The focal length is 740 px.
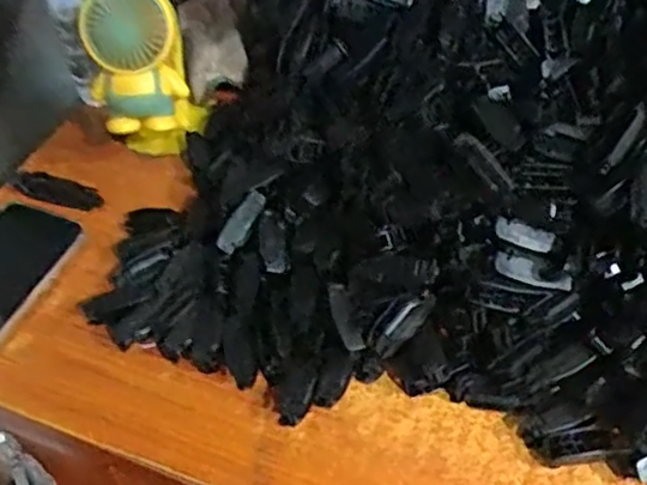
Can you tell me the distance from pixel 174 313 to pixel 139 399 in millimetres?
60

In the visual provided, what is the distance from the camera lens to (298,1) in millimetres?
593

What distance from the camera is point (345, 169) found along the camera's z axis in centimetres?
49.2

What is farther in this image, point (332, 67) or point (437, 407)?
point (332, 67)

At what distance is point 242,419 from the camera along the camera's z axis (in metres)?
0.45

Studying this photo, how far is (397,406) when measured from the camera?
45.2 cm

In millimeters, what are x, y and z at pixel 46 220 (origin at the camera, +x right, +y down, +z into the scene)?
(-217, -17, 571)

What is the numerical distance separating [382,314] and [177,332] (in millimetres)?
134

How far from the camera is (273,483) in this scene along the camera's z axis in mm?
423

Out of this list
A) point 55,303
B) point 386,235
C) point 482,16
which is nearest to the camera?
point 386,235

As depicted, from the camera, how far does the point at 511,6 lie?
1.962ft

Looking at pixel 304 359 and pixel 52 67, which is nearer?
pixel 304 359

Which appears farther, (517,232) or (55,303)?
(55,303)

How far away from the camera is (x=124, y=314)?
0.49 meters

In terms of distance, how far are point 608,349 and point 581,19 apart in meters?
0.29

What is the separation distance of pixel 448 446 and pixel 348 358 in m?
0.08

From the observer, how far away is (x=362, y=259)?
1.538ft

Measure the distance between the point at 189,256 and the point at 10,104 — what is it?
1.195 ft

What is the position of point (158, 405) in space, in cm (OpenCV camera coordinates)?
(-10.4, 10.3, 45.9)

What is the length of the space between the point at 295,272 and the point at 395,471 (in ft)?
0.46

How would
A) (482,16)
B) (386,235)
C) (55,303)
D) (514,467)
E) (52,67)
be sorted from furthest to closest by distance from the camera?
(52,67), (482,16), (55,303), (386,235), (514,467)

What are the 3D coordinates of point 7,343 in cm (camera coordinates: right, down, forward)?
(-21.6, 6.9, 49.6)

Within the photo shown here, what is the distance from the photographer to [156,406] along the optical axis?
45.8 centimetres
